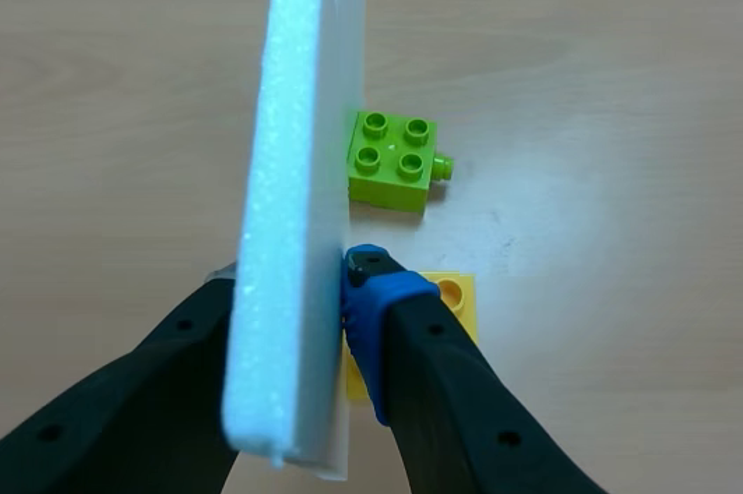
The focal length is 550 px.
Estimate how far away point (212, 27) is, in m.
0.274
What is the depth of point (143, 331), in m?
0.208
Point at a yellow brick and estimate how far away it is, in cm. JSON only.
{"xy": [461, 296], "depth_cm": 17.4}
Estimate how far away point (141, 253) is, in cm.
22.1
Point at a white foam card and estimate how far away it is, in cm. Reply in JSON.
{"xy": [298, 129], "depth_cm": 8.2}
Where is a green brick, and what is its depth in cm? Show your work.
Position in the image: (395, 159)
Edge pixels: (392, 210), (406, 118)
Span in pixels = sqrt((406 - 392)**2 + (210 - 118)**2) = 93 px
Real span ~ 3.7 cm
Distance from the camera = focal length * real span / span in pixels = 550 * 3.7 / 93 = 21.9 cm
